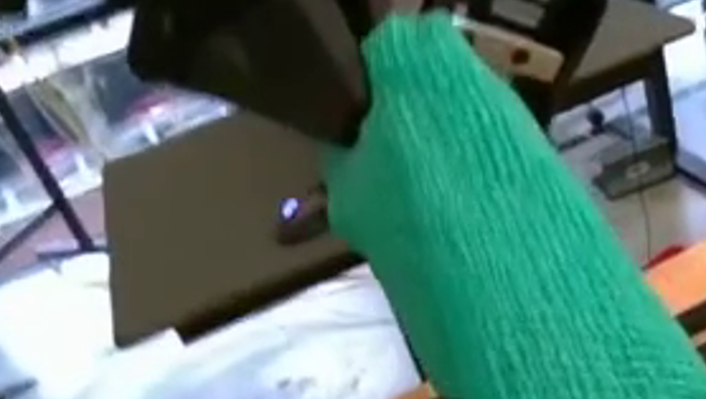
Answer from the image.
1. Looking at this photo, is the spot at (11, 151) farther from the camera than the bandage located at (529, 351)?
Yes
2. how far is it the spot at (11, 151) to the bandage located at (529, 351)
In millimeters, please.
Just about 3516 mm.
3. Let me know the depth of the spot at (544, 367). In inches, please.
4.2 in from the camera.
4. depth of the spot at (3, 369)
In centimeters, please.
294.4 cm from the camera.
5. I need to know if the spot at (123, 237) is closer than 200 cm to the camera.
Yes
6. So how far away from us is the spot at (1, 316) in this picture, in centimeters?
Close to 330.0 cm.
